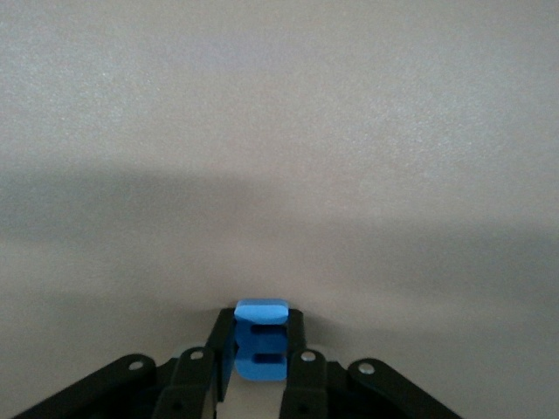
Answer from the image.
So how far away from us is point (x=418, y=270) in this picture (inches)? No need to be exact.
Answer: About 6 in.
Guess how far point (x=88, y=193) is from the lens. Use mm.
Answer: About 143 mm.
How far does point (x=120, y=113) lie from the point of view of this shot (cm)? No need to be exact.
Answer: About 14 cm.
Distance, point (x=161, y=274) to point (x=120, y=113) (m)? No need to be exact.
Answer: About 0.07 m.
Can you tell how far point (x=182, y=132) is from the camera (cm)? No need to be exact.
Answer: About 14 cm.
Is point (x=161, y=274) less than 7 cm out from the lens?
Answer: Nope.
